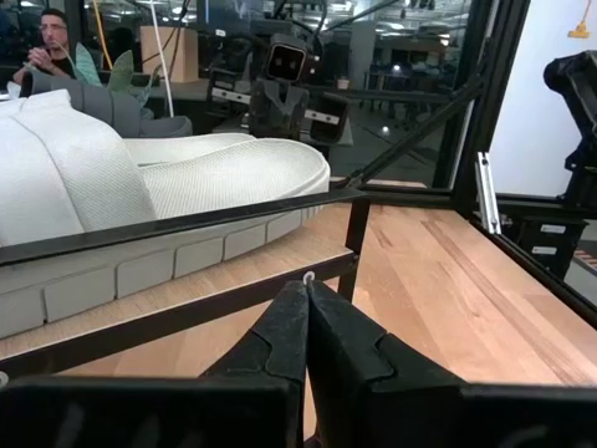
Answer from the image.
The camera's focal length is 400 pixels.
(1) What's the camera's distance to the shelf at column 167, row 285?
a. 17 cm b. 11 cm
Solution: a
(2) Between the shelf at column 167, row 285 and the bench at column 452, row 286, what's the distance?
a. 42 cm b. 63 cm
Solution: a
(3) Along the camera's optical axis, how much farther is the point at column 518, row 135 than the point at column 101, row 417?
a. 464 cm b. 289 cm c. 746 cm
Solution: b
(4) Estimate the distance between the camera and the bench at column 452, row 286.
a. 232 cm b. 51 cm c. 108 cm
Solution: b
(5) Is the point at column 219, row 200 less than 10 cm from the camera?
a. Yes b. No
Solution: b
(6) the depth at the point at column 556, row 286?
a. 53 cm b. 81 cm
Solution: a
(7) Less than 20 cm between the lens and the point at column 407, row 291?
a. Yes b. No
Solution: b
